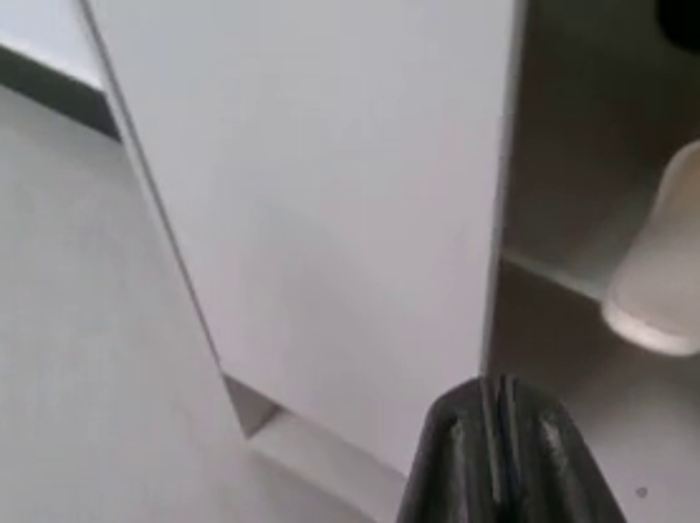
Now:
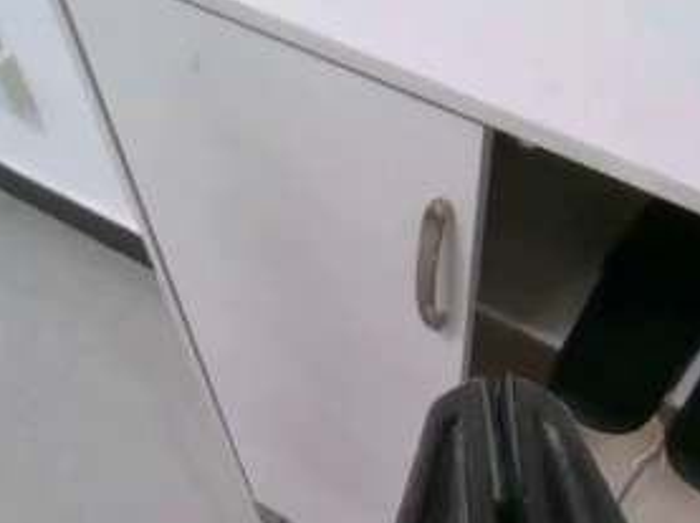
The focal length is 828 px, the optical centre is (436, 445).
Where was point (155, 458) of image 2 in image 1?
[106, 350]
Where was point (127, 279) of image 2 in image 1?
[91, 155]
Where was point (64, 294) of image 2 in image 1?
[10, 169]
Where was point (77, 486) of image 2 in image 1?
[9, 382]
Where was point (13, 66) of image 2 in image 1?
out of view
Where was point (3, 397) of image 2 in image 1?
out of view
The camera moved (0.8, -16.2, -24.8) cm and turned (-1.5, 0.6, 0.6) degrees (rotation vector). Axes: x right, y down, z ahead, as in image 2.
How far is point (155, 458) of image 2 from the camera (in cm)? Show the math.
Match in image 1: (106, 350)
Lens distortion: small
Corrected for the turn = (106, 350) rotated by (1.5, -0.6, -0.6) degrees = (94, 331)
Disparity in y = 331 - 458 = -127 px
Pixels from centre = 331 - 445 = -114 px
Depth = (focal length * move down - pixels from centre * move ahead) / disparity = (828 * (-16.2) - (-114) * (-24.8)) / (-127) = (-13413.6 - 2827.2) / (-127) = -16240.8 / (-127) = 127.9 cm
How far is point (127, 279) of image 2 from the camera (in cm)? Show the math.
Match in image 1: (91, 155)
Lens distortion: small
Corrected for the turn = (91, 155) rotated by (1.5, -0.6, -0.6) degrees = (74, 133)
Disparity in y = 133 - 279 = -146 px
Pixels from centre = 133 - 445 = -312 px
Depth = (focal length * move down - pixels from centre * move ahead) / disparity = (828 * (-16.2) - (-312) * (-24.8)) / (-146) = (-13413.6 - 7737.6) / (-146) = -21151.2 / (-146) = 144.9 cm
